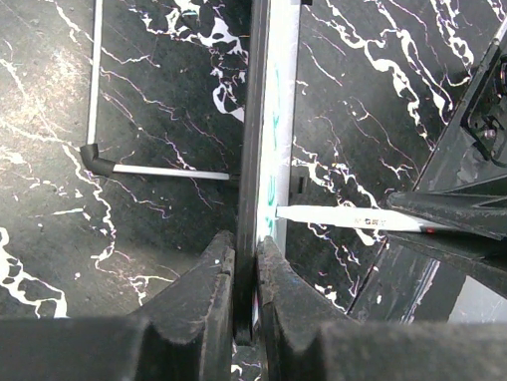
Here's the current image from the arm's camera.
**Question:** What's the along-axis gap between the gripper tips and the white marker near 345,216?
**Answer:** About 4.0cm along the axis.

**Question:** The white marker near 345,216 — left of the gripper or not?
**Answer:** no

